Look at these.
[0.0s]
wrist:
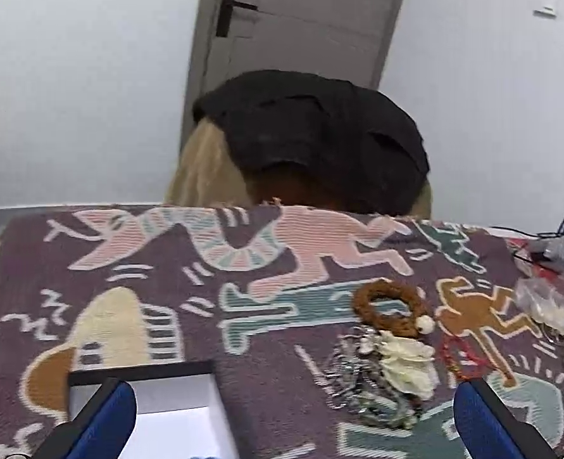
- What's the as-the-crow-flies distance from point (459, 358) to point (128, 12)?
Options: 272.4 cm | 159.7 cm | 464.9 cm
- 159.7 cm
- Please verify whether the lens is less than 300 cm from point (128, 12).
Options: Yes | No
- Yes
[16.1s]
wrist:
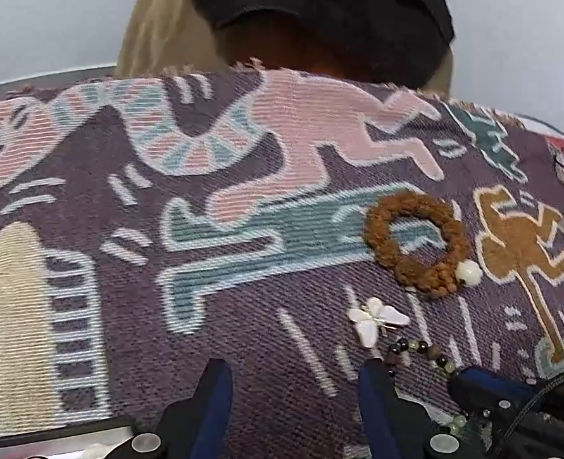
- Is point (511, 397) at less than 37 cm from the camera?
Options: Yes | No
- Yes
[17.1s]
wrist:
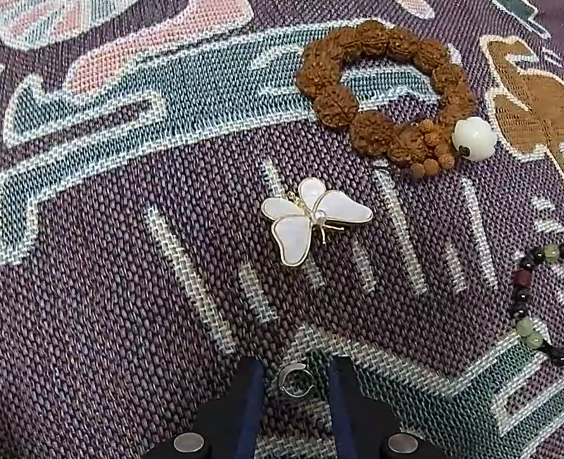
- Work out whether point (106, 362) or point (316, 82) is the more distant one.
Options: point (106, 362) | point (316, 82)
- point (316, 82)
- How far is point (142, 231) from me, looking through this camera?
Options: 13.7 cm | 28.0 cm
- 13.7 cm
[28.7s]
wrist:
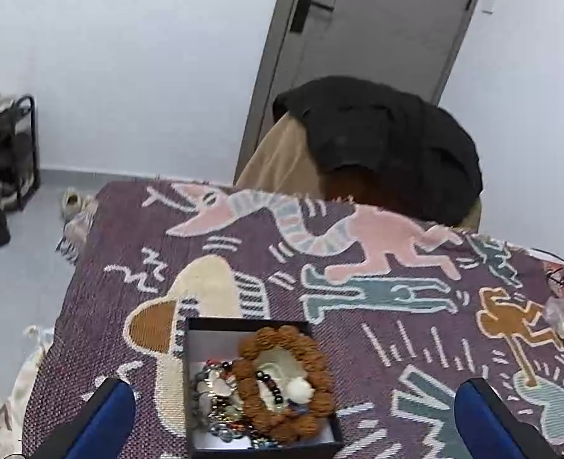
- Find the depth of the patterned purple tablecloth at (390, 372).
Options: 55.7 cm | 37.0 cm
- 37.0 cm
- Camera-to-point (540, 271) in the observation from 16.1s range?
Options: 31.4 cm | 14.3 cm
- 31.4 cm
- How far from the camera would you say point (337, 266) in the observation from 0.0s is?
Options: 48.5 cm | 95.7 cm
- 48.5 cm
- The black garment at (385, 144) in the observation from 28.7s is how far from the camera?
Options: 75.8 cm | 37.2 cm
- 75.8 cm
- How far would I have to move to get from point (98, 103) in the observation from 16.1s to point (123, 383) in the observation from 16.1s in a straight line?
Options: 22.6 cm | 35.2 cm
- 22.6 cm
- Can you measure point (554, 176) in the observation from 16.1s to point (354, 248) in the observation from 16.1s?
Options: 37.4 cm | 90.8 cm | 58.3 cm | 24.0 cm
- 37.4 cm
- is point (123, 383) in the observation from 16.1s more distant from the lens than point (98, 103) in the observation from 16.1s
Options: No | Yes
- No
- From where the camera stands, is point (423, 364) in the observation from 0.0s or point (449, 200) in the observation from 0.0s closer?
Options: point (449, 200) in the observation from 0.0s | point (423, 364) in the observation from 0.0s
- point (423, 364) in the observation from 0.0s
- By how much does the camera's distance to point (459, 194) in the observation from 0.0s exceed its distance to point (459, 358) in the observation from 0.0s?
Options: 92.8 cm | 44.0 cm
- 92.8 cm
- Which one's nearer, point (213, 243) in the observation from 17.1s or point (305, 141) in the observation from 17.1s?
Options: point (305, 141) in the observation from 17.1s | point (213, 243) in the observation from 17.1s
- point (213, 243) in the observation from 17.1s
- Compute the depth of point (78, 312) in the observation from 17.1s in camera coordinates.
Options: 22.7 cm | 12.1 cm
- 12.1 cm
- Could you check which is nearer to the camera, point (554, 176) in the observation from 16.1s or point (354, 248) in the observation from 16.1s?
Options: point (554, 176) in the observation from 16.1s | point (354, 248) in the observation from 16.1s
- point (354, 248) in the observation from 16.1s
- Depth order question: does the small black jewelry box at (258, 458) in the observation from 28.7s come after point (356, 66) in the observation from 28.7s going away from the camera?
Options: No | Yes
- No
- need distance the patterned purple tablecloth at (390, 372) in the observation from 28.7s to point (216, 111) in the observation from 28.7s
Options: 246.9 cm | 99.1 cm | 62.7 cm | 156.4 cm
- 156.4 cm
